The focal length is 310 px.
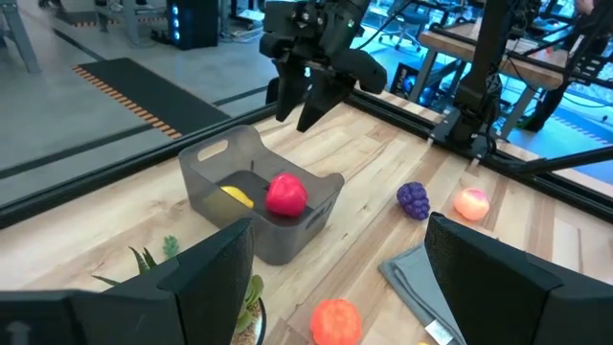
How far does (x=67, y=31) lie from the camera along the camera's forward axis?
3473mm

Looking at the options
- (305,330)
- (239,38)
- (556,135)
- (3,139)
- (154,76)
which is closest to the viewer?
(305,330)

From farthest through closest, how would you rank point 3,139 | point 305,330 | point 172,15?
point 172,15, point 3,139, point 305,330

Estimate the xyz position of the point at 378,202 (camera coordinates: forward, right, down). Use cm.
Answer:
(52.4, 11.7, 4.6)

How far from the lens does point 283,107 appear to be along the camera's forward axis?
16.17 inches

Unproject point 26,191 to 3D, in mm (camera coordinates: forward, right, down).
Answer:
(1569, -1449, 80)

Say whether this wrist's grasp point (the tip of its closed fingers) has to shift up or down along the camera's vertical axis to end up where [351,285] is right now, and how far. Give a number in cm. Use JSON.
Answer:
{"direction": "down", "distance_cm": 11.8}

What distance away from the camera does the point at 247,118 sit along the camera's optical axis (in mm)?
650

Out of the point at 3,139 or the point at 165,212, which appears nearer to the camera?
the point at 165,212

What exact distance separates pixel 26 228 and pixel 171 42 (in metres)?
3.857

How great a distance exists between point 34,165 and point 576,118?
500.0 cm

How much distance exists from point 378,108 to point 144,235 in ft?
2.019

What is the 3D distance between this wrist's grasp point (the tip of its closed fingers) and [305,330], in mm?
268

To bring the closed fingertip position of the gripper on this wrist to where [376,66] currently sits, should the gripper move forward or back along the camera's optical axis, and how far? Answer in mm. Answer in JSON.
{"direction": "forward", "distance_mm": 212}

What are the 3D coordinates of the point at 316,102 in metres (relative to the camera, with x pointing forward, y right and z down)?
(0.363, 0.008, -0.086)

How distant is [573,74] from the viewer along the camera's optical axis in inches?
62.21

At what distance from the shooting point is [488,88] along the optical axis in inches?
23.39

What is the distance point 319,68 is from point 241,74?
10.447 ft

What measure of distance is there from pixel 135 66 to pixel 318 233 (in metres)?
3.297

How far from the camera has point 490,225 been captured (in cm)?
52.5

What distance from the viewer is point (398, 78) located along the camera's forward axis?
2.502 meters

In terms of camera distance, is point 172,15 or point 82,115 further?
point 172,15

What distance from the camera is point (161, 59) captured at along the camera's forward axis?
127.72 inches

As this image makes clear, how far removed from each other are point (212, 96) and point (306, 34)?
104.16 inches

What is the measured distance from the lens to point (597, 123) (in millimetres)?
3429

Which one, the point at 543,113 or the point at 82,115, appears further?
the point at 543,113

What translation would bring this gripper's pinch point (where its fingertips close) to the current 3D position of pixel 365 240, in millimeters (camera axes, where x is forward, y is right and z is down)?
(344, 71, 75)
